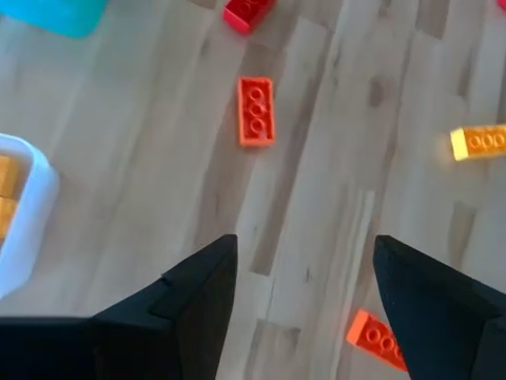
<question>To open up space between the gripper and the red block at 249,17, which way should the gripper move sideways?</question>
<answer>right</answer>
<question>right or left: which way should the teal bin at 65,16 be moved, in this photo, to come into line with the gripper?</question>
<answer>right</answer>
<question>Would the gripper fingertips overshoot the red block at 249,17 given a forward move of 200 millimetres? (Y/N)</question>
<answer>N</answer>
